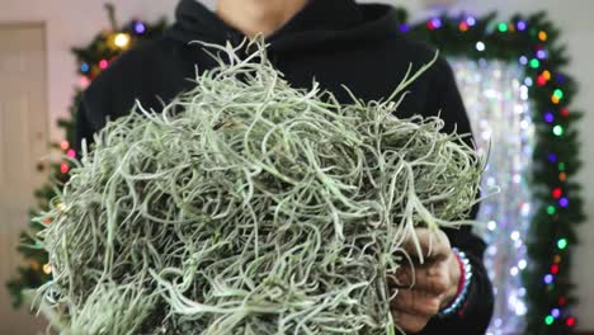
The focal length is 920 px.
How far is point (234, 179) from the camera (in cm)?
63.9
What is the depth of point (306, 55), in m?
1.098
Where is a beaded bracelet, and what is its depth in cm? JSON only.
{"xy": [461, 286], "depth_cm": 93.7}
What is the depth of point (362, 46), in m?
1.108
